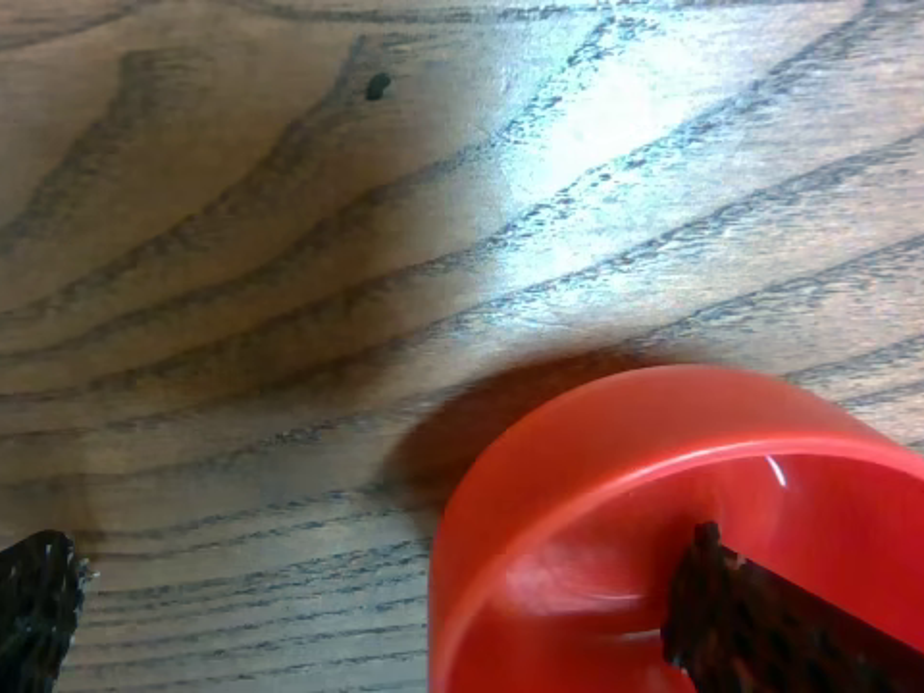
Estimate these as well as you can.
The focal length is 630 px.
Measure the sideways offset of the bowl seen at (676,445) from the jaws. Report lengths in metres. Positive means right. 0.031
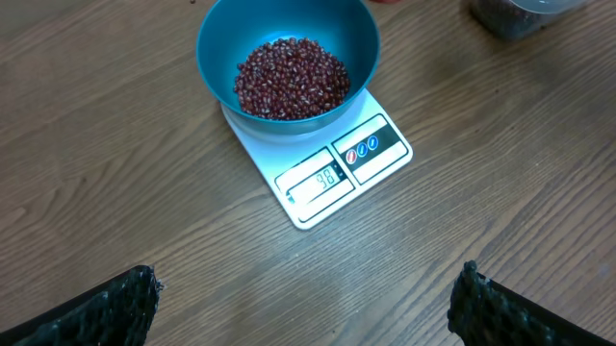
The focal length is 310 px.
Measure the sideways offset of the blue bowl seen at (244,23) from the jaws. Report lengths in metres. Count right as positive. -0.067
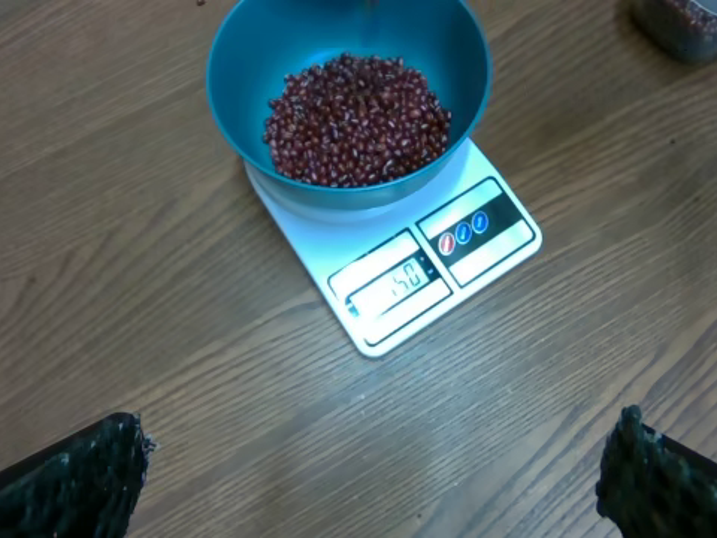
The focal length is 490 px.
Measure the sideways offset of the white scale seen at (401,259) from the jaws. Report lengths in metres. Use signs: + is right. 0.014
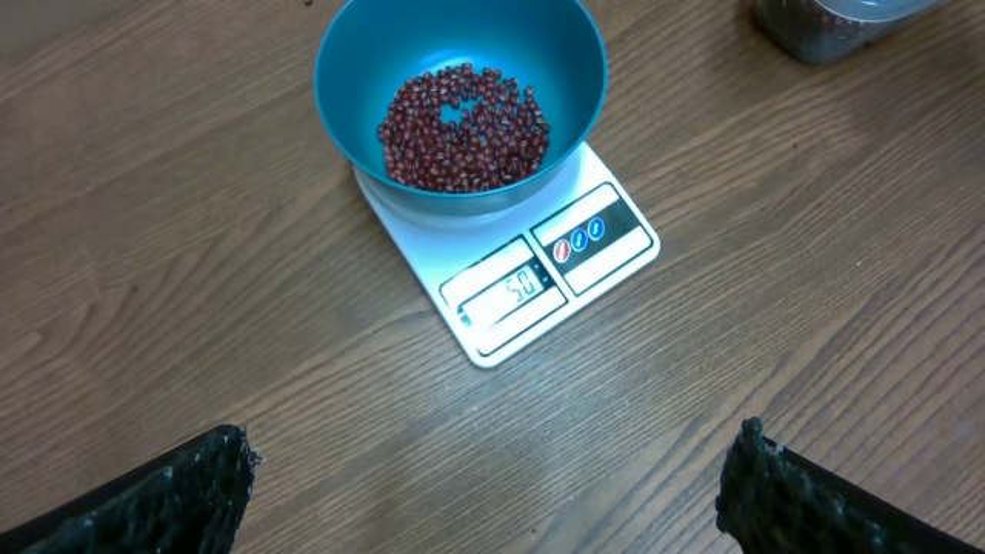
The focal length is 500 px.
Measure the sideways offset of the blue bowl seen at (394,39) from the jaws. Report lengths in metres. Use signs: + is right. -0.065
